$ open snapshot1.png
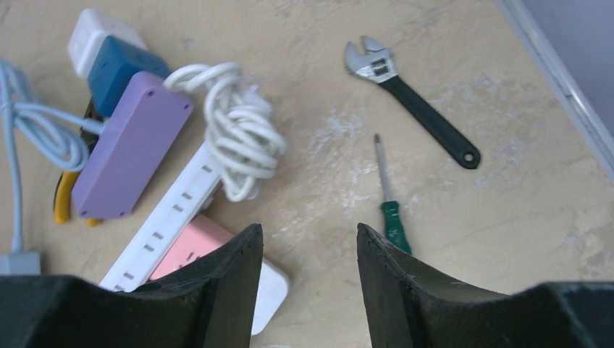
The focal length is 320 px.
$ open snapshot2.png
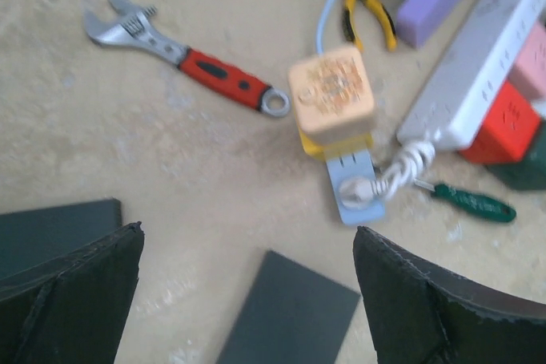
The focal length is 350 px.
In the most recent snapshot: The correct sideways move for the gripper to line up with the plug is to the right.
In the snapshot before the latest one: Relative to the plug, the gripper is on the right.
